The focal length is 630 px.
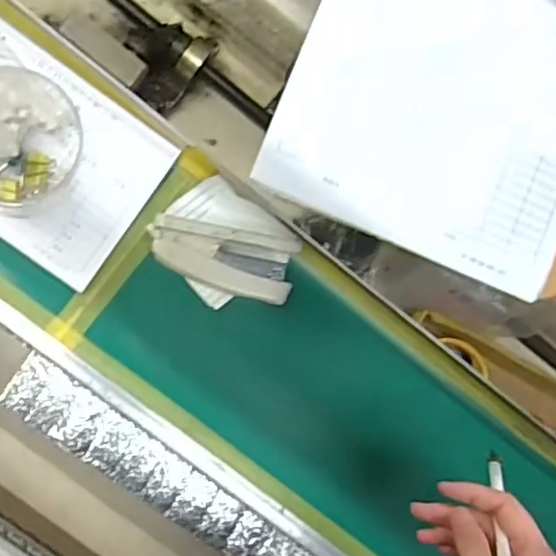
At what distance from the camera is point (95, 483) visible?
0.58 m

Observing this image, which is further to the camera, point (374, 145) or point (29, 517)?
point (29, 517)

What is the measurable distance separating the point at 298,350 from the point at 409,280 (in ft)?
0.53

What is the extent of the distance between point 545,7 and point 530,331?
311mm

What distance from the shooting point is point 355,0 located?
1.391 ft

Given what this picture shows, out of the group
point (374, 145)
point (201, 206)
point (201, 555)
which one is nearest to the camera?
point (374, 145)

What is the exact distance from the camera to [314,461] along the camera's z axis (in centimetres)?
55.5

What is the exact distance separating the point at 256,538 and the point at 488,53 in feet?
1.55

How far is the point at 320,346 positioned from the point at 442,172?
0.18m

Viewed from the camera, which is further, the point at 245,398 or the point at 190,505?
the point at 190,505

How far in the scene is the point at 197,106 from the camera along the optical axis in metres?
0.63

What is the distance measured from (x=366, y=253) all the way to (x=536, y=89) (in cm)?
21.8

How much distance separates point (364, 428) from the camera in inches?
22.03

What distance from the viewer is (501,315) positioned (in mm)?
627

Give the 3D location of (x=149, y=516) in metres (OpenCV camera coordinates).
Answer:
(-0.128, 0.232, 0.591)

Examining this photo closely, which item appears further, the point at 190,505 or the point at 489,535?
the point at 190,505

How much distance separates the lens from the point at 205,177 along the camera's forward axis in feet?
1.68

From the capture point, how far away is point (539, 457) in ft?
1.96

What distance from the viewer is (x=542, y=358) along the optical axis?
0.74 meters

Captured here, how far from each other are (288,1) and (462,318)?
1.069ft

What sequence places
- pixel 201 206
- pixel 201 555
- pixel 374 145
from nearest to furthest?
pixel 374 145
pixel 201 206
pixel 201 555

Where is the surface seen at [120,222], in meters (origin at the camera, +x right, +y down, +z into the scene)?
(-0.129, -0.044, 0.491)

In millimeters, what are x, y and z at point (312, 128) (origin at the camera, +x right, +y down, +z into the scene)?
(17, -94, 416)
